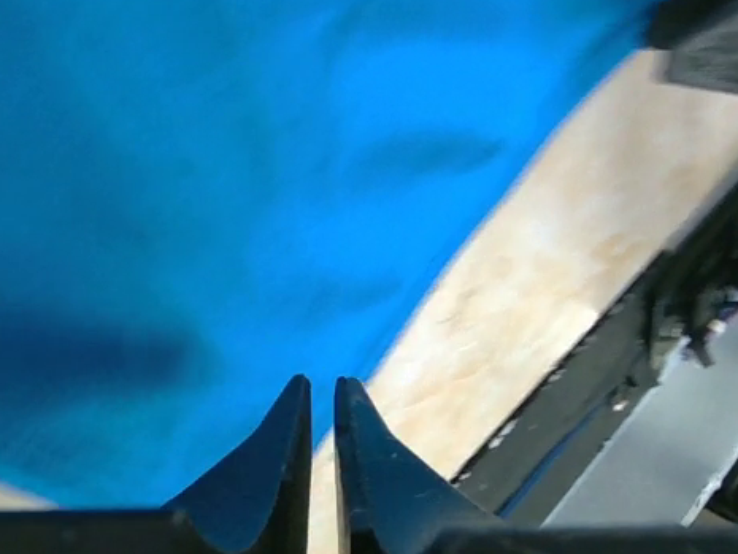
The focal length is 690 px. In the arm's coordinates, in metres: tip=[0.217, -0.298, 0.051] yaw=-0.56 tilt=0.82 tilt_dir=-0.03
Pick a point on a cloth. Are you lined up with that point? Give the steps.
Cloth: at (76, 172)
Spot straight below the gripper: (232, 337)
Offset right in the image ≈ -0.034 m
Offset up in the image ≈ 0.050 m
Image right, in the arm's axes = (cos(yaw), sin(yaw)) = (cos(-0.56), sin(-0.56)) = (0.847, -0.531)
Image up, in the arm's axes = (-sin(yaw), cos(yaw)) = (0.531, 0.847)
Move = offset right * image right + offset up * image up = -0.034 * (0.847, -0.531) + 0.050 * (0.531, 0.847) = (-0.002, 0.060) m
Target = tip + move = (0.217, -0.298) + (-0.002, 0.060) = (0.215, -0.238) m
Length of the move = sqrt((-0.002)^2 + 0.060^2) = 0.060 m
Lined up (within 0.02 m)? 0.060 >= 0.02, so no
